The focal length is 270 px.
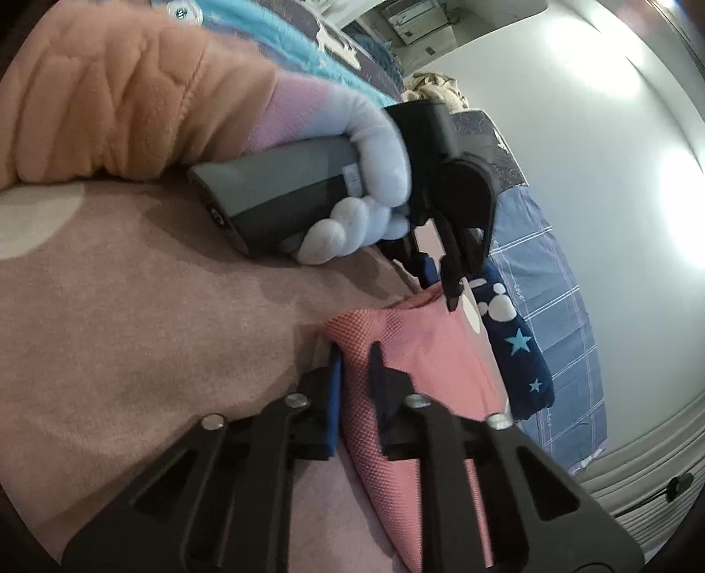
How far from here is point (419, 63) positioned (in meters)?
2.47

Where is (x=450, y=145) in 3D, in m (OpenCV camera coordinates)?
(0.050, -0.069, 0.121)

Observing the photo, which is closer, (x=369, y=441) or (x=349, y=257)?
(x=369, y=441)

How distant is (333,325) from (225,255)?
5.4 cm

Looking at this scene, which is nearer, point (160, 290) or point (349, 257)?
point (160, 290)

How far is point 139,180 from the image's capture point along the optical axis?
0.253ft

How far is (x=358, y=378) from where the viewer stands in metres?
0.10

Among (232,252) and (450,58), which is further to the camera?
(450,58)

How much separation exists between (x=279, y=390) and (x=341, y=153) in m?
0.10

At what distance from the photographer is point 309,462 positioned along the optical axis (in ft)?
0.27

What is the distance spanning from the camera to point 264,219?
9.4 centimetres

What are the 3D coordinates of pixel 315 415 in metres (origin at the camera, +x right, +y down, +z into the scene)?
(-0.011, 0.041, 0.075)

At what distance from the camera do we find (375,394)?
0.09 meters

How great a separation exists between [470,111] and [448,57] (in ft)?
2.15

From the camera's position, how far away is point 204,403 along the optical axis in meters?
0.07

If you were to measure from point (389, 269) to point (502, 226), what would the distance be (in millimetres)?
1023

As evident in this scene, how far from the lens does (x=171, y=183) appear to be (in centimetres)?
9.1

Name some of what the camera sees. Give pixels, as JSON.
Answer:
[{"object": "orange fleece sleeve", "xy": [110, 88]}]
